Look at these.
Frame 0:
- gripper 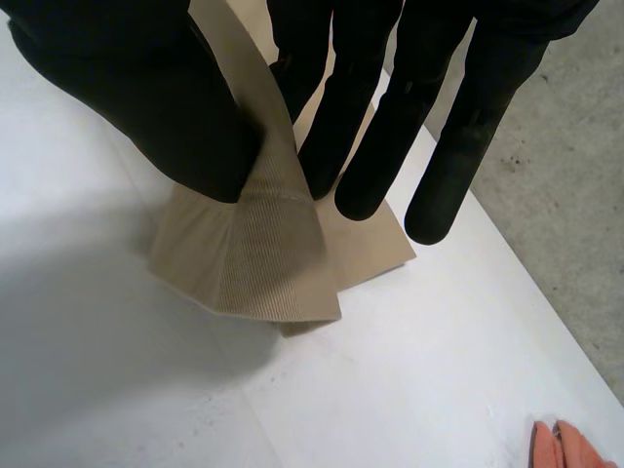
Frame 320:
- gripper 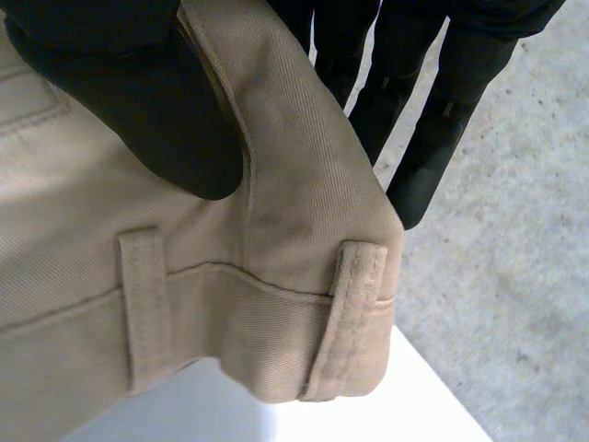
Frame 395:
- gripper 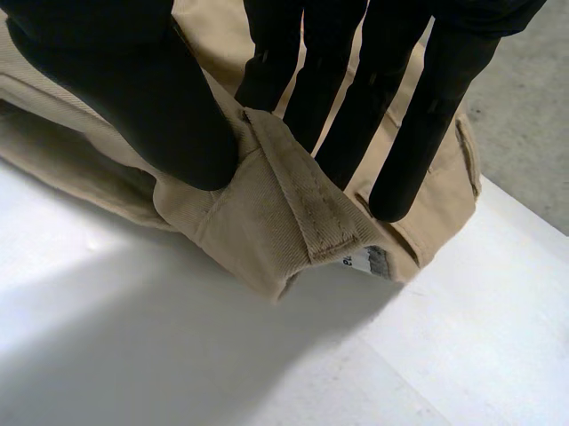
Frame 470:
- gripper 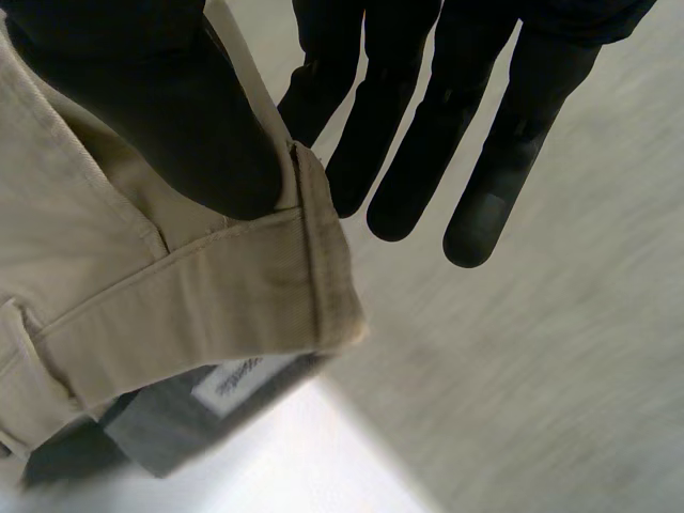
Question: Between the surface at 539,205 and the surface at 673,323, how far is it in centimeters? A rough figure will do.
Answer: It comes to 25 cm.

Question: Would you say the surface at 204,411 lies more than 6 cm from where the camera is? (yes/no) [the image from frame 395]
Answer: Yes

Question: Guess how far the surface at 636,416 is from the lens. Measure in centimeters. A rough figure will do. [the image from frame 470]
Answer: The camera is 61 cm from the surface at 636,416.

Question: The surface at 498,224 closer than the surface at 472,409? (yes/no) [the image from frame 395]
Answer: No

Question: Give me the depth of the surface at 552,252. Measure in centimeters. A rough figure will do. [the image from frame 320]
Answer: I'd estimate 46 cm.

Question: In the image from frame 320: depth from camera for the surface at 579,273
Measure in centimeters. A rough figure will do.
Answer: About 45 cm from the camera.

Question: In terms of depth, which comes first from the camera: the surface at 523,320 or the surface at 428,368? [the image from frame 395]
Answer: The surface at 428,368 sits closer.

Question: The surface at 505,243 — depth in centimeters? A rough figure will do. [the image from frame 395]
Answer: Roughly 37 cm.

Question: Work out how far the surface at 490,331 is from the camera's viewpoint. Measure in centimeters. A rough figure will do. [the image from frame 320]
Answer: Approximately 49 cm.

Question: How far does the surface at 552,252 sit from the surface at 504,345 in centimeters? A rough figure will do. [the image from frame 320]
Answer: Just about 14 cm.

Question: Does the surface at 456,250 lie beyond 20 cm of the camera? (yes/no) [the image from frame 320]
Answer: Yes

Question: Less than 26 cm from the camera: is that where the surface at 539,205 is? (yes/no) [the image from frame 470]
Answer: No

